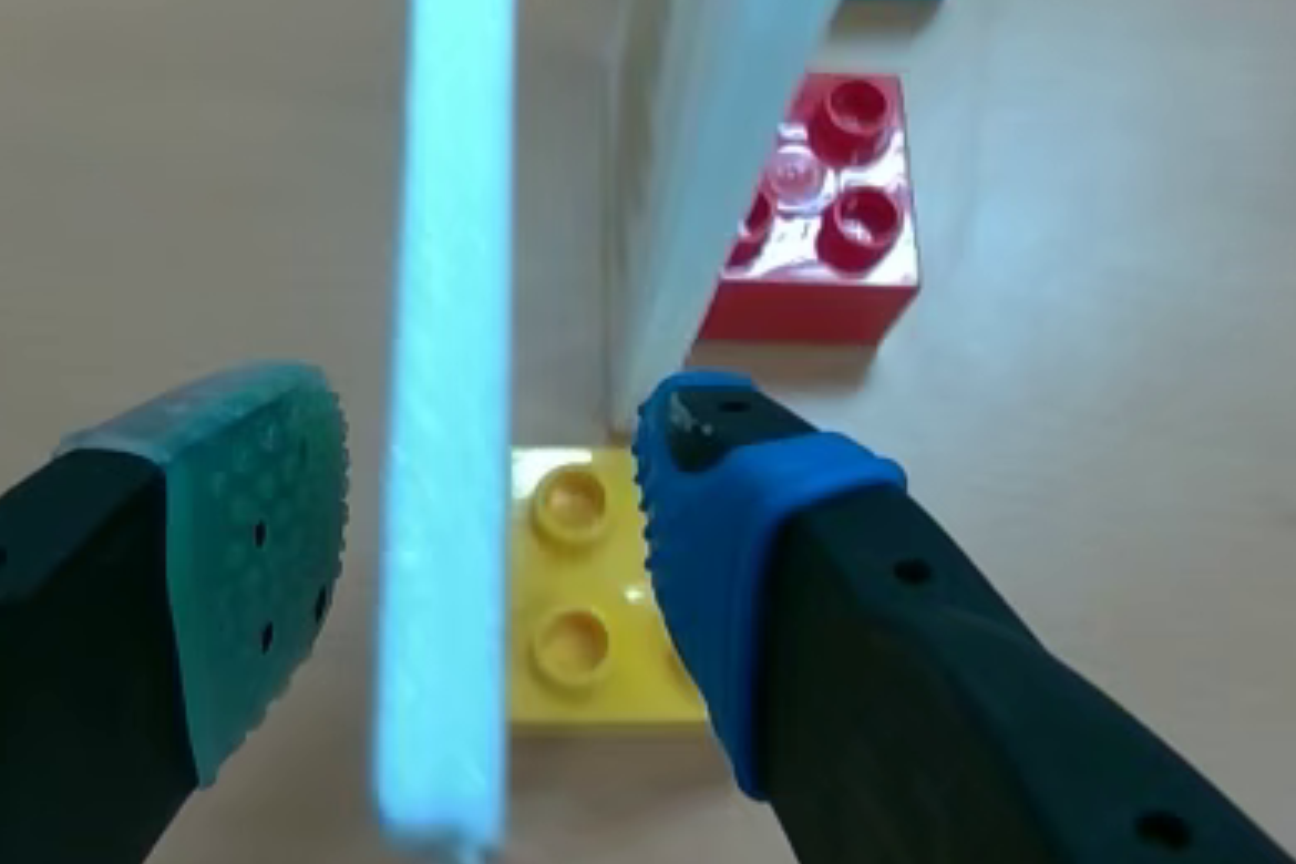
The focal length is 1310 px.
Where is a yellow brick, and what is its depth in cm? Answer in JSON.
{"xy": [586, 609], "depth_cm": 16.1}
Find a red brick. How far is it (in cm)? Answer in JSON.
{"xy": [825, 207], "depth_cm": 17.1}
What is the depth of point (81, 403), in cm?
17.9
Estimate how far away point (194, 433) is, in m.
0.101
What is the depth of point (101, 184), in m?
0.191
